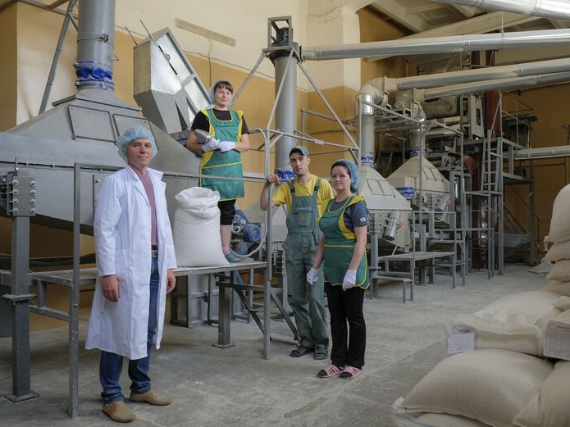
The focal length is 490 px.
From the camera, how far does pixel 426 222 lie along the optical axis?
30.6ft

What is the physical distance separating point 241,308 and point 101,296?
10.7ft

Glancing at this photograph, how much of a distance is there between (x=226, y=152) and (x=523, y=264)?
10.5 m

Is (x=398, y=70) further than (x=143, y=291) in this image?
Yes

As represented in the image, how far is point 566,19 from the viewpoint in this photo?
6.88 m

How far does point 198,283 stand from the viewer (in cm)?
525

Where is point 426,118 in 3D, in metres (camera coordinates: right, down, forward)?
(3.16, -2.12, 10.92)

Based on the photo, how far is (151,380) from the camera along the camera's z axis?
3.35 metres

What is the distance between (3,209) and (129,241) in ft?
4.47

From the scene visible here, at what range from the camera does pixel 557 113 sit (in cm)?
1274

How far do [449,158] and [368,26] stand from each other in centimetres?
330

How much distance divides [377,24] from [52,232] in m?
8.34

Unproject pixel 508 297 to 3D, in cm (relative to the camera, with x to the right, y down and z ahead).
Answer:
(111, 42, 245)

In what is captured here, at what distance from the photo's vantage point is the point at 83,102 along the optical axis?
12.6 ft

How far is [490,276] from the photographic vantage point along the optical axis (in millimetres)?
9324

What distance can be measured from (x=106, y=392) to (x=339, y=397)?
1.40 m

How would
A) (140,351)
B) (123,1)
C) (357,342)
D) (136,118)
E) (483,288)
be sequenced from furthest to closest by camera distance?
(483,288) > (123,1) > (136,118) > (357,342) > (140,351)

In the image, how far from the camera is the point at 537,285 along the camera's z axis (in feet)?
27.0

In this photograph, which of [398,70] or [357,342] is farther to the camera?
[398,70]

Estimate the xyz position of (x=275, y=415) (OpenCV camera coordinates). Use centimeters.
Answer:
(-5, 115, 275)

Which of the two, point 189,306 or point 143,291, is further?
point 189,306

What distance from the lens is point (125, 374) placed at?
352cm

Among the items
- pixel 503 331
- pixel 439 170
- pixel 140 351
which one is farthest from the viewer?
pixel 439 170
